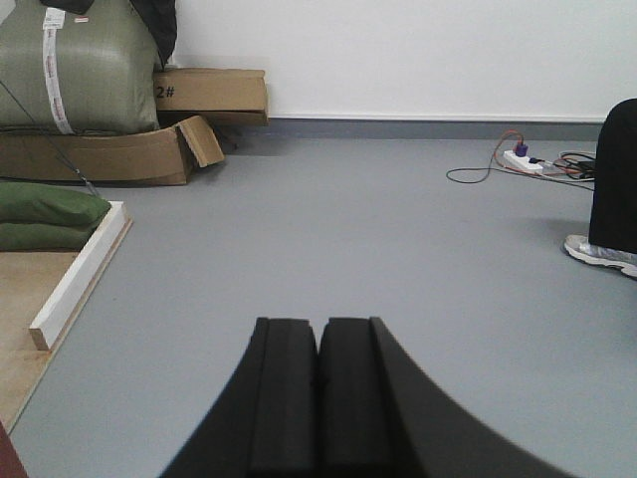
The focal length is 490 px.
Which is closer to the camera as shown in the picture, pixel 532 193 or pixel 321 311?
pixel 321 311

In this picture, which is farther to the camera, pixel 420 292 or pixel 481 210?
pixel 481 210

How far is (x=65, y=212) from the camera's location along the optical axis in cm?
161.2

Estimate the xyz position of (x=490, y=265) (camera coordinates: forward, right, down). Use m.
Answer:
(1.689, 0.590, 0.150)

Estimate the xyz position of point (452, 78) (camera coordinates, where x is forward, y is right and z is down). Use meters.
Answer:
(2.461, 0.669, -0.714)

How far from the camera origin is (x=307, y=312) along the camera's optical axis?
146.3 cm

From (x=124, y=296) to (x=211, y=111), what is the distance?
1.017 m

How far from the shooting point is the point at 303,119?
2574 mm

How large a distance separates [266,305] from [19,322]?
687 mm

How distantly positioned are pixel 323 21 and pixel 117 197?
1225 mm

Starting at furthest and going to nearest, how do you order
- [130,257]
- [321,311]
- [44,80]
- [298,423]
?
[44,80], [130,257], [321,311], [298,423]

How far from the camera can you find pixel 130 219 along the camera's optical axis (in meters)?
1.878

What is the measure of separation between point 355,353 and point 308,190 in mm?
2018

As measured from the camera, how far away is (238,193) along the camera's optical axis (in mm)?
2090

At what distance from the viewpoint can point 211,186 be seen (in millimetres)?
2138

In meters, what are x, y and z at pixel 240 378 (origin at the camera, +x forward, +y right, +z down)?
(0.106, -0.017, 0.034)

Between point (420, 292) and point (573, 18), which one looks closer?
point (420, 292)

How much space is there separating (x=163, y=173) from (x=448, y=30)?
1463 millimetres

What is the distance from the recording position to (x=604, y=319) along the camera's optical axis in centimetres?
146.7

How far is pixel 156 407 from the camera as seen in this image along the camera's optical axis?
117.3 cm

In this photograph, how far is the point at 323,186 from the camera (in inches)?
85.26

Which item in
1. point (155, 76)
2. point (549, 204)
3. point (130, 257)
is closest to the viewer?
point (130, 257)

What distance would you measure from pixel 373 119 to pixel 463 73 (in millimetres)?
489
